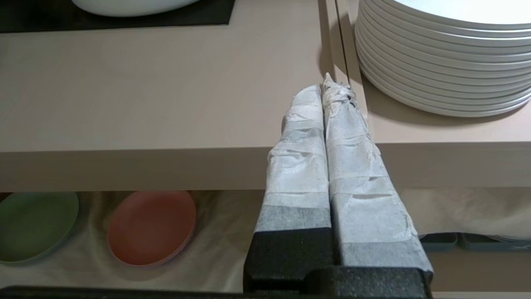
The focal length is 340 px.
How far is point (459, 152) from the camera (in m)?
0.382
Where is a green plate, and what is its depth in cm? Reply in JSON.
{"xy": [32, 219], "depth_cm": 78.4}
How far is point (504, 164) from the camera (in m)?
0.395
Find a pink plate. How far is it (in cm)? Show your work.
Position in the image: (155, 215)
Edges: (108, 229), (193, 228)
Span in pixels = √((193 − 108)² + (229 − 228)²) = 85 px
Actual span ≈ 18.9 cm
Depth = focal length × actual span ÷ span in pixels = 340 × 18.9 ÷ 85 = 75.6 cm
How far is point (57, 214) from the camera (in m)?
0.788
